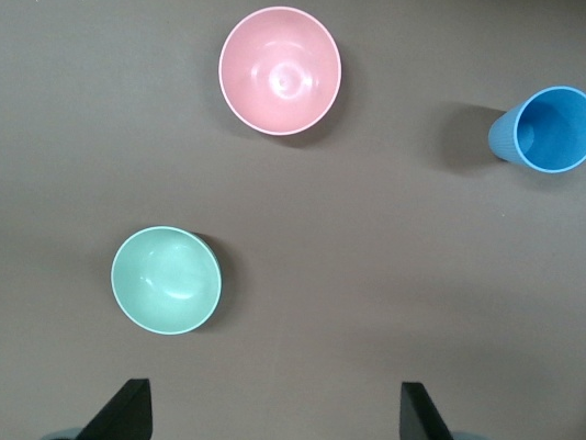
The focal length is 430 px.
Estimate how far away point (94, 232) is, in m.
0.563
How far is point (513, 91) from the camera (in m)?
0.508
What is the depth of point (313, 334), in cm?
57.1
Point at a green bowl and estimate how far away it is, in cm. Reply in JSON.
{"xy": [165, 275], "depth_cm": 56.1}
